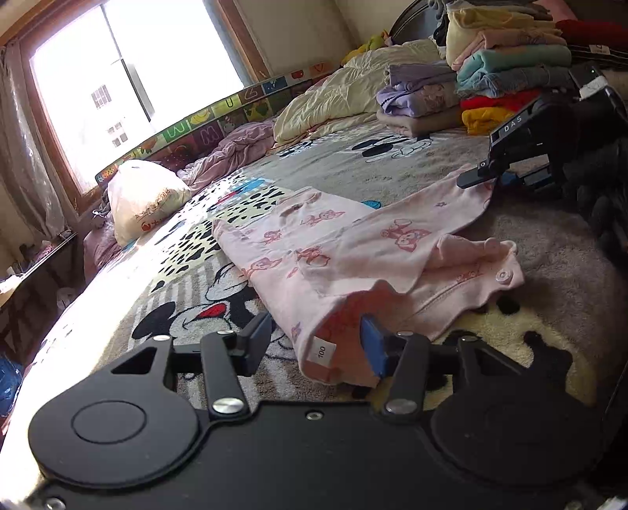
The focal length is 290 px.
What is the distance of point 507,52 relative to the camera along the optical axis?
0.29 meters

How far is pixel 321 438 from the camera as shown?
0.167 feet

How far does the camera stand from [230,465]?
1.69 inches

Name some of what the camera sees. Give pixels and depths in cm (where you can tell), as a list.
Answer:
- window (129, 79)
- pink printed garment (353, 251): 23.9 cm
- white plastic bag (145, 196): 102.2 cm

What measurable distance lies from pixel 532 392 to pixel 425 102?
58.5 centimetres

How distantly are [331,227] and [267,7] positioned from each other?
6.575 ft

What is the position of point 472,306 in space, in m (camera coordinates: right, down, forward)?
(0.098, 0.033, 0.161)

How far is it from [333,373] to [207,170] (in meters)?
1.32

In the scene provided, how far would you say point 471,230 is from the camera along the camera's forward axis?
0.23 m

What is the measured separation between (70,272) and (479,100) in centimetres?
221.6

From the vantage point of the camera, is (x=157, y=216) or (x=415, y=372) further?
(x=157, y=216)

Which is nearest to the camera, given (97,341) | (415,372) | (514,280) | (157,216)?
(415,372)

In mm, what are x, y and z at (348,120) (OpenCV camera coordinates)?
(121, -488, 1000)

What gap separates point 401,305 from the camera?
0.582 ft

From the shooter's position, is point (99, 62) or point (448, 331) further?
point (99, 62)

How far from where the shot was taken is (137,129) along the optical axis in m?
1.49

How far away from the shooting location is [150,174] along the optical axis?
1.07 m

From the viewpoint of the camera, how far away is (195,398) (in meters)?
0.18
